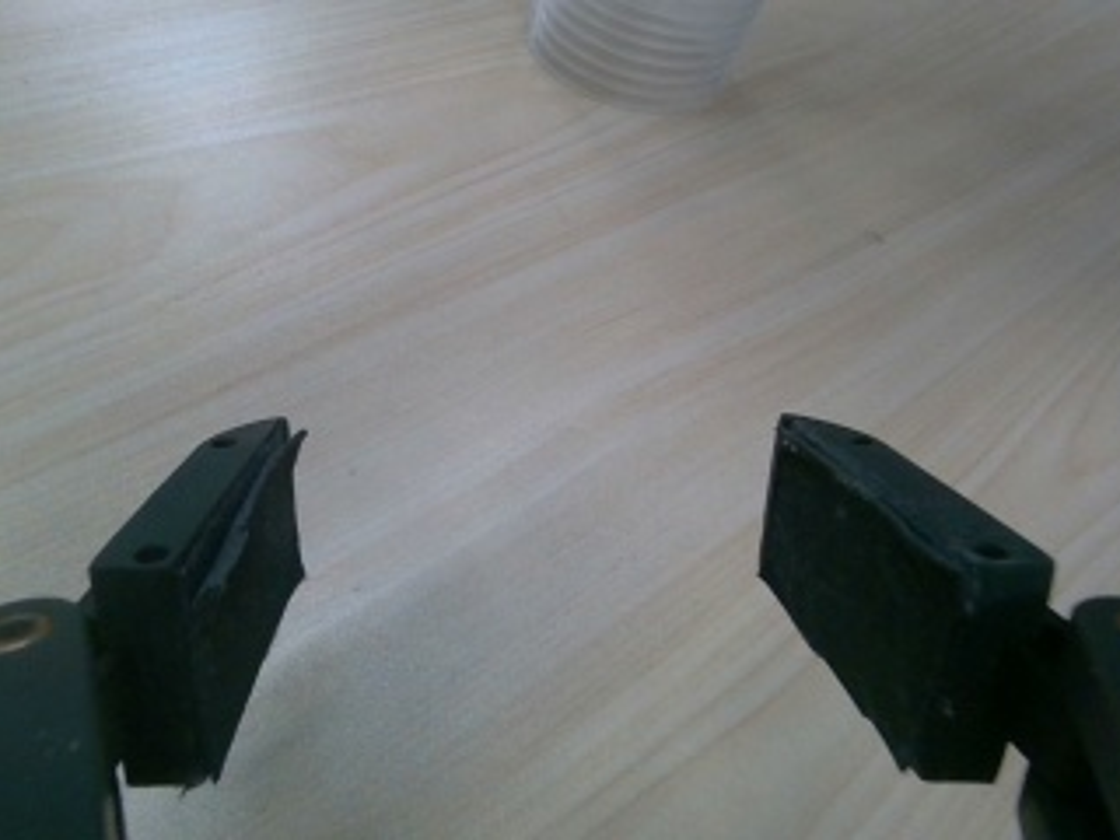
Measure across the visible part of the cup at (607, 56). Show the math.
Physical size ≈ 6.2 cm
Edges: (537, 56), (736, 56)
Size in the image = 736 - 537 = 199 px
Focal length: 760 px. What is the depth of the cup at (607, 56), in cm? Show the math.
Distance from the camera = focal length × physical size / size in the image = 760 × 6.2 / 199 = 23.7 cm
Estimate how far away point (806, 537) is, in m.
0.09
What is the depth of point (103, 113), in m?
0.20
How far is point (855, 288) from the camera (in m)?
0.21
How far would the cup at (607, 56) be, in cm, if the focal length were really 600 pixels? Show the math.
Distance from the camera = focal length × physical size / size in the image = 600 × 6.2 / 199 = 18.7 cm
